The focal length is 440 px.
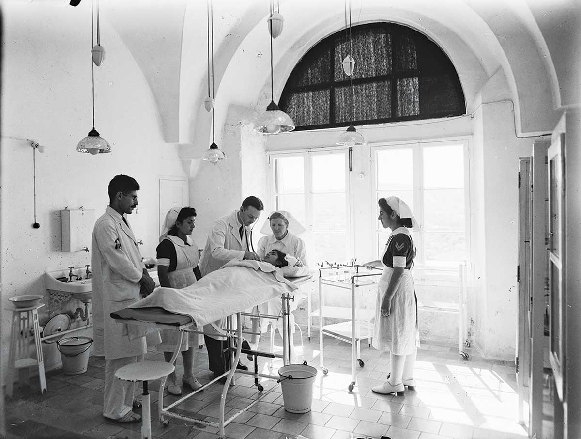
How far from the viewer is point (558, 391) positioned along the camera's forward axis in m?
2.19

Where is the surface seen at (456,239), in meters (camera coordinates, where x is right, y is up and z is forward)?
(2.29, -0.28, 6.08)

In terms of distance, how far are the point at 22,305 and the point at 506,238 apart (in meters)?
5.33

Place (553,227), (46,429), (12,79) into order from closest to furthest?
1. (553,227)
2. (46,429)
3. (12,79)

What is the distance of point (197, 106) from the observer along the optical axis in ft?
22.0

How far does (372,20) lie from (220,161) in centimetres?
311

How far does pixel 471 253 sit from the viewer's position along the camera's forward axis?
5973 millimetres

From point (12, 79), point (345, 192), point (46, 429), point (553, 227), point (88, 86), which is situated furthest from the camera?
point (345, 192)

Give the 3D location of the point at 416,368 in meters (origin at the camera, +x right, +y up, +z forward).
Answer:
(1.46, -1.71, 5.10)

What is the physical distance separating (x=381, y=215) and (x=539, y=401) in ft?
6.41

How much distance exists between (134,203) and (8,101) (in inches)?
81.3

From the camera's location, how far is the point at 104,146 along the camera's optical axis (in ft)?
14.1

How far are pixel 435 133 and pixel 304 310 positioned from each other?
3322 millimetres

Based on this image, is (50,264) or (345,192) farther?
(345,192)

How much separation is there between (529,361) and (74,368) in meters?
4.57

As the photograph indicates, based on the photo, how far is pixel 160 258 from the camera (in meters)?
4.20

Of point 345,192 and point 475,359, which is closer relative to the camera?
point 475,359

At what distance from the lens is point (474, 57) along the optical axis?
19.3 ft

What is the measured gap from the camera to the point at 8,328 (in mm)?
4492

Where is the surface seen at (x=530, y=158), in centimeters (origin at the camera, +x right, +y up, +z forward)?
(185, 47, 341)

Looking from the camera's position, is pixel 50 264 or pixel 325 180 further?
pixel 325 180

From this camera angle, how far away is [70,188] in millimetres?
5281

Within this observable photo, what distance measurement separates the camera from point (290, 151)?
707 cm
